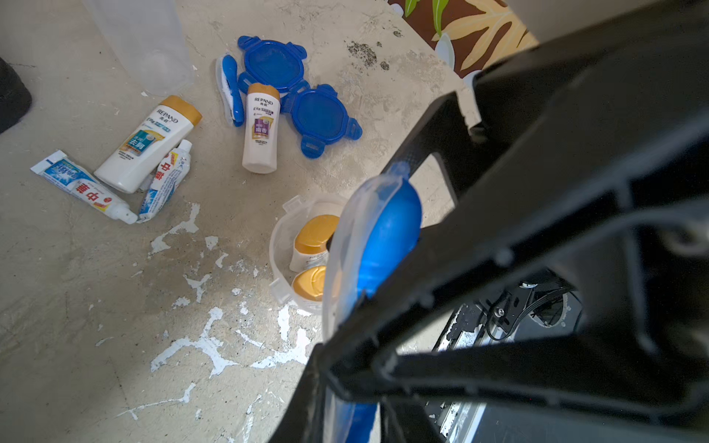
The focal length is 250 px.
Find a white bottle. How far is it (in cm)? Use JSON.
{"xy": [173, 119], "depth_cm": 28.6}
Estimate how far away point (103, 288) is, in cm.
24.0
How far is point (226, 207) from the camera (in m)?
0.296
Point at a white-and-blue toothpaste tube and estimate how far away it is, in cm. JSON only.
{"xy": [173, 168], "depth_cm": 28.1}
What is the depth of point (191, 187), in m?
0.291
